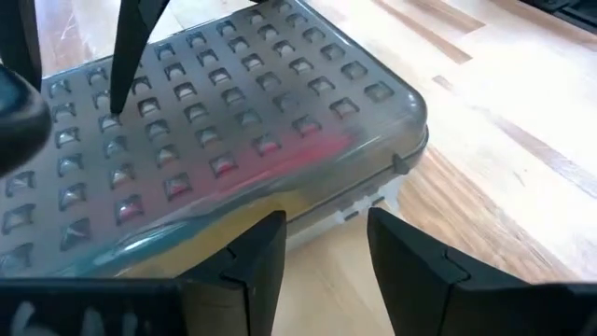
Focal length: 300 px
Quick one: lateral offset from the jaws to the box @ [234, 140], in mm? left by 37mm
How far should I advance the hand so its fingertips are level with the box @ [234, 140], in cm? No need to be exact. 2cm
